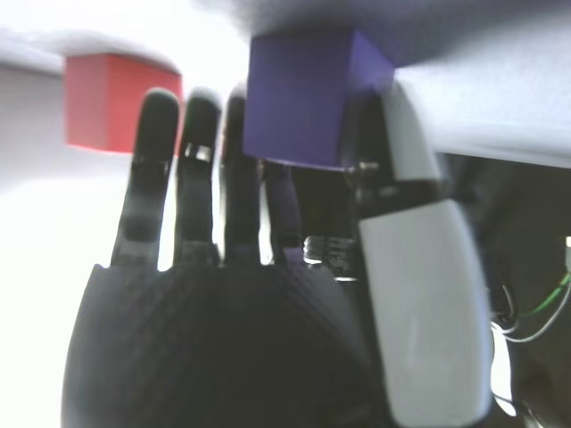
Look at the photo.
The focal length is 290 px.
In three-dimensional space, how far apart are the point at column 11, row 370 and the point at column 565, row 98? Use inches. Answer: 24.9
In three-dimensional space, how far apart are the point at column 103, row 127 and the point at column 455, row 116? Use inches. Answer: 10.9
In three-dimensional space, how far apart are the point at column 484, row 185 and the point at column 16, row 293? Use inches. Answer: 39.4
